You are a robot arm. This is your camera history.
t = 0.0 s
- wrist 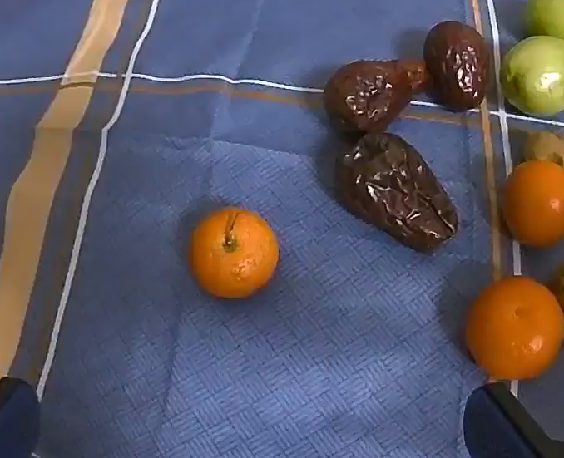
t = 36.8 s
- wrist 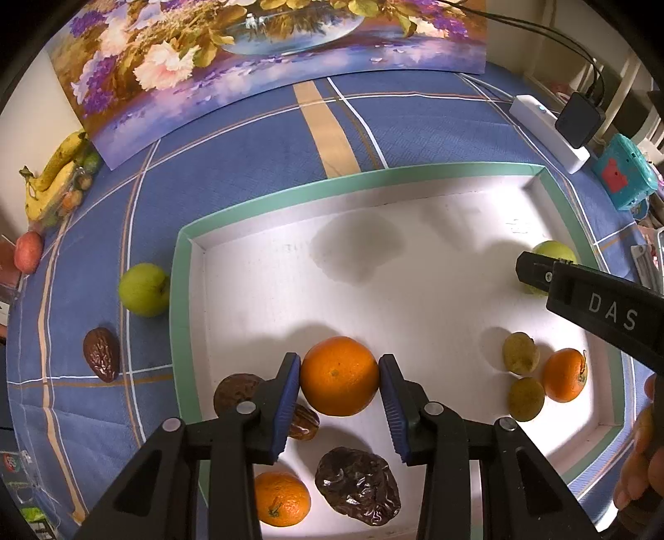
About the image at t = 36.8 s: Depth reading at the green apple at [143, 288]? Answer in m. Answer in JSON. {"answer_m": 0.13}
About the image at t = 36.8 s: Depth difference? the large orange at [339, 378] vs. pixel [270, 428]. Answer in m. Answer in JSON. {"answer_m": 0.03}
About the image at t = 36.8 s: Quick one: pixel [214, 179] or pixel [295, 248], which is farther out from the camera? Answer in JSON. {"answer": "pixel [214, 179]"}
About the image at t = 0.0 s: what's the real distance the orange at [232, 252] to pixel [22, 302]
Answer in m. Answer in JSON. {"answer_m": 0.11}
